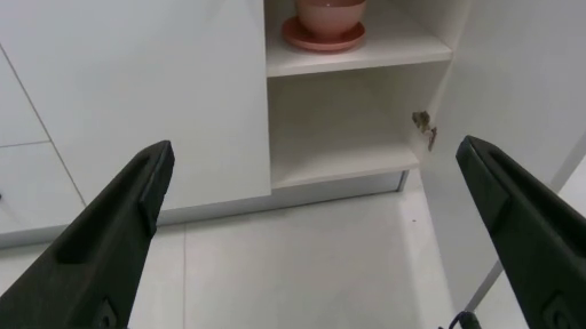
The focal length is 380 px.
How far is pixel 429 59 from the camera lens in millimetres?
745

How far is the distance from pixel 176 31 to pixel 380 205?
63.4cm

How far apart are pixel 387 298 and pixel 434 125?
39.3 cm

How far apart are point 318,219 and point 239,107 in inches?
14.80

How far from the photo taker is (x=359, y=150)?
37.28 inches

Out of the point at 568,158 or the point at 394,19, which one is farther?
the point at 394,19

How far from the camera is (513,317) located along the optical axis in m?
0.75

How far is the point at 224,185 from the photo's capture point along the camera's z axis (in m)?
0.80

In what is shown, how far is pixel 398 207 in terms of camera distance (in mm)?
958

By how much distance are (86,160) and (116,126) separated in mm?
100

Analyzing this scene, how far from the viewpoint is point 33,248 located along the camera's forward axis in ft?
2.82

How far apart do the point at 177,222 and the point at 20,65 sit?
46.5 cm

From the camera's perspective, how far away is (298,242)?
88.2 centimetres

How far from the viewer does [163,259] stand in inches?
33.23

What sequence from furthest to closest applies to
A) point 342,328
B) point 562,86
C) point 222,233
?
point 222,233
point 342,328
point 562,86

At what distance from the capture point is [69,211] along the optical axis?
76.6 centimetres

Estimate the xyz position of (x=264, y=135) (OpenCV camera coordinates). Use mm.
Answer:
(-54, -56, 737)

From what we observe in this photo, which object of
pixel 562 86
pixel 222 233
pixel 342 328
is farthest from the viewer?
pixel 222 233

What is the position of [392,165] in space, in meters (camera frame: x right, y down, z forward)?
(0.241, 0.003, 0.912)

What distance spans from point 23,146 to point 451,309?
0.88 meters

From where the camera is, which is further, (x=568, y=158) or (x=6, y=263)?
(x=6, y=263)

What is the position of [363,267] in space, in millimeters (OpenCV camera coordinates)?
(159, 234, 838)

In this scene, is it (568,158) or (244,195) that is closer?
(568,158)
